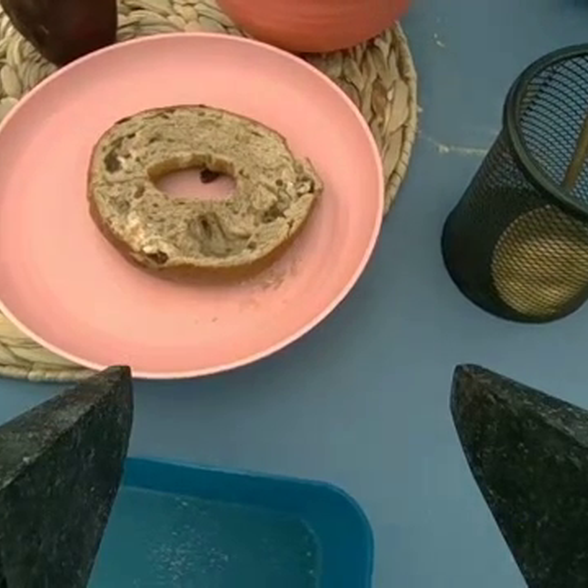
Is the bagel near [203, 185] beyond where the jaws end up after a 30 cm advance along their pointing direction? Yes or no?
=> No
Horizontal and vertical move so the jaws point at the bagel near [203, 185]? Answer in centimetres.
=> 3.9 to the left and 1.6 up
